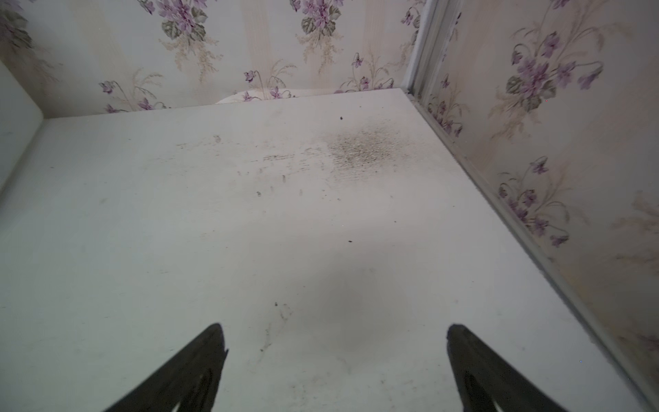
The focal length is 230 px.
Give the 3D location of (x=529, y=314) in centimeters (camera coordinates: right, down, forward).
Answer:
(19.7, 10.2, 23.0)

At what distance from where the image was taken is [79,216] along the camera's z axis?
268 mm

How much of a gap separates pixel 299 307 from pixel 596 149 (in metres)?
0.353

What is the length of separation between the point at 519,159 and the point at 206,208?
0.432 metres

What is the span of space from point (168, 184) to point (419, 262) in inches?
12.88

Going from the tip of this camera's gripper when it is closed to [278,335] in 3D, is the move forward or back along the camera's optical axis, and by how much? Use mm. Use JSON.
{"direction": "forward", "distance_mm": 113}

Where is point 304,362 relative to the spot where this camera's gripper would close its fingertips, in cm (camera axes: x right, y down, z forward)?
(-2.3, 7.5, 10.2)

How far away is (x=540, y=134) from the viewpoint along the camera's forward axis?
30.0 centimetres

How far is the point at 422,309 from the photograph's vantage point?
227 millimetres

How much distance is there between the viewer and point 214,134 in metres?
0.368

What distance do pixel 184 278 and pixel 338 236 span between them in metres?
0.165

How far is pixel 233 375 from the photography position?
0.189 meters

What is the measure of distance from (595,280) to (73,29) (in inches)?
30.44

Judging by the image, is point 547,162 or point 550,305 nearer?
point 550,305

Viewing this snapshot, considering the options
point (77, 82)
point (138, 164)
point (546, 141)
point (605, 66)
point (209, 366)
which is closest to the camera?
point (209, 366)

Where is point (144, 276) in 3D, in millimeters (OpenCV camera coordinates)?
(-188, 68, 232)

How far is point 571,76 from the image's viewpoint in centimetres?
26.1

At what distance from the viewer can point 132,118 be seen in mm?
382

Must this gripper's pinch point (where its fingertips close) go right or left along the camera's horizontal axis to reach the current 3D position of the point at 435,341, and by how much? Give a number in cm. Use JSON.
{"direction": "right", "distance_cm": 9.5}

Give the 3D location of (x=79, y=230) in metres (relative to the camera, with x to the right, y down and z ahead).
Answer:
(-0.281, 0.027, 0.257)

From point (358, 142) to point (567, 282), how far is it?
324 millimetres

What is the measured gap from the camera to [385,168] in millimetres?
341

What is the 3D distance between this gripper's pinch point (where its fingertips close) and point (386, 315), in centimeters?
14.6

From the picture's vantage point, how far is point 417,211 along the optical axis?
0.297 meters

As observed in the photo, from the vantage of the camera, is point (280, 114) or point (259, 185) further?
point (280, 114)

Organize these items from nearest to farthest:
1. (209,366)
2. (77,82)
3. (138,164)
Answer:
(209,366) → (138,164) → (77,82)
